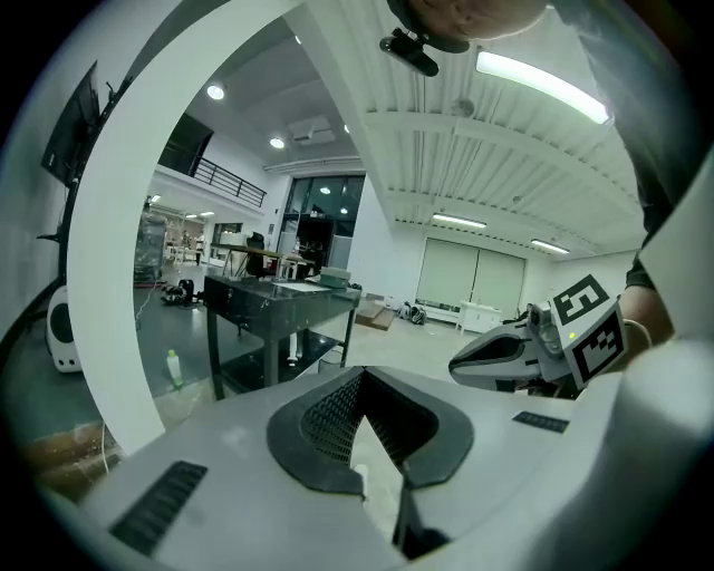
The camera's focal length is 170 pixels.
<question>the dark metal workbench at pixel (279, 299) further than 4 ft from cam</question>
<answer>No.</answer>
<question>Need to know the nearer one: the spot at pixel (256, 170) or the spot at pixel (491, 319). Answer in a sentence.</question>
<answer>Between the spot at pixel (256, 170) and the spot at pixel (491, 319), the one more in the foreground is the spot at pixel (491, 319).</answer>
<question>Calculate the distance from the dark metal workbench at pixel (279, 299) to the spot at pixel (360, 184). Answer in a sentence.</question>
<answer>The estimated distance from the spot at pixel (360, 184) to the dark metal workbench at pixel (279, 299) is 21.7 ft.</answer>
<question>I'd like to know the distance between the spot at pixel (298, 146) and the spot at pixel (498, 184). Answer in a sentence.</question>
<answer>The real-world distance between the spot at pixel (298, 146) and the spot at pixel (498, 184) is approximately 20.4 ft.</answer>
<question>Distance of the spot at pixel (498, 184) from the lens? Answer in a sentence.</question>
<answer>The spot at pixel (498, 184) is at a depth of 7.1 ft.</answer>
